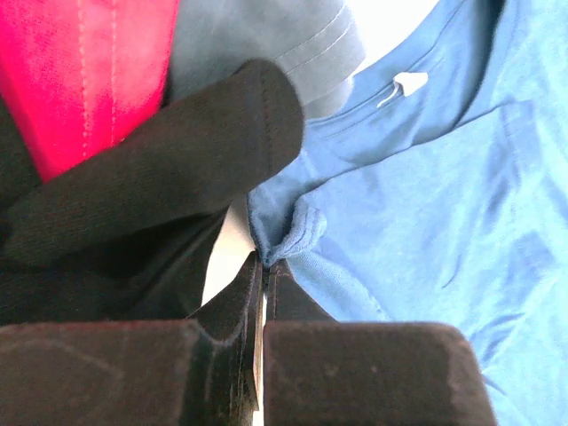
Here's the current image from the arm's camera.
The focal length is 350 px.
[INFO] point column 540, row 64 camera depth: 253 mm.
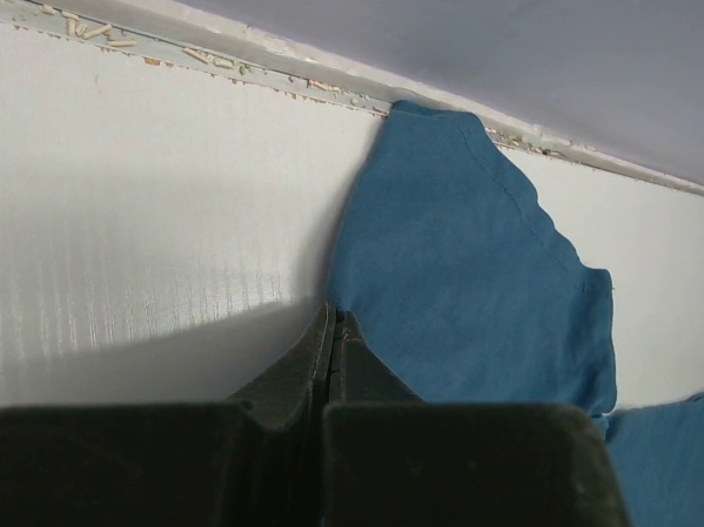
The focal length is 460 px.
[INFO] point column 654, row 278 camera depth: 337 mm.
